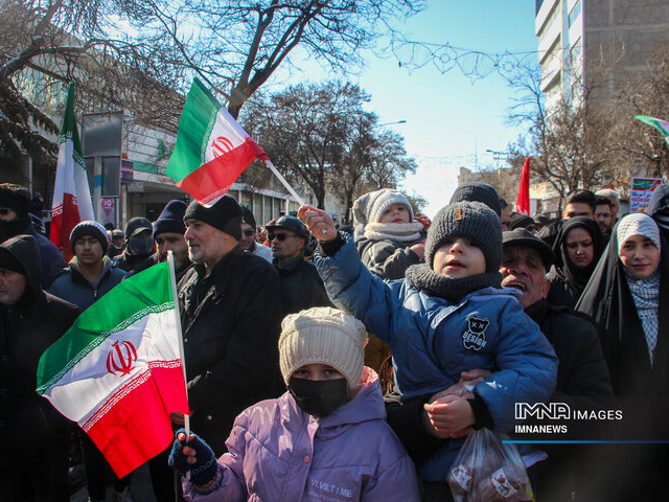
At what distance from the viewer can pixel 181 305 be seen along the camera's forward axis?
3.06 meters

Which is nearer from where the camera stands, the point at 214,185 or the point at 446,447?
the point at 446,447

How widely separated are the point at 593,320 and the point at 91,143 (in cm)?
586

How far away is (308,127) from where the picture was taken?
70.7 ft

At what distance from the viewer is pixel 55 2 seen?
8.12 meters

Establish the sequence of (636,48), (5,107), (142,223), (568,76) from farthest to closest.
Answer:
(636,48) → (568,76) → (5,107) → (142,223)

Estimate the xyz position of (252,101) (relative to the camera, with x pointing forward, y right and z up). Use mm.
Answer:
(12578, -2072, 3768)

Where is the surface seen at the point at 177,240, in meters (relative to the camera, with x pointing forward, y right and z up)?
(4.06, -1.28, 0.09)

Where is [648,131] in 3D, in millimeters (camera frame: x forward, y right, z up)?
(16446, 10625, 4049)

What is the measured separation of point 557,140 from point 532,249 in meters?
19.9

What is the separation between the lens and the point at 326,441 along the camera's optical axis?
1.96 m

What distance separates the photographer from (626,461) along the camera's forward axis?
229 cm

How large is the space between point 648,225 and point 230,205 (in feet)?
8.07

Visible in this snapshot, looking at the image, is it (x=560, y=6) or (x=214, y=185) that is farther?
(x=560, y=6)

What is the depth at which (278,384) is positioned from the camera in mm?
3265

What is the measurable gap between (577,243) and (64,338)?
3244 millimetres

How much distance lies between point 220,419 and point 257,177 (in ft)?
65.4

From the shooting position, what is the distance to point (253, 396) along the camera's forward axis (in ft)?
9.50

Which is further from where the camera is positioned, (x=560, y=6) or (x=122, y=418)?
(x=560, y=6)

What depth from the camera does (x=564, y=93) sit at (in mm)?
23313

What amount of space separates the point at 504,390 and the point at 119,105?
9761 mm

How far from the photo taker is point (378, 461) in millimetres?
1895

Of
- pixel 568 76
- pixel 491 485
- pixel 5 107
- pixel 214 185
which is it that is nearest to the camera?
pixel 491 485
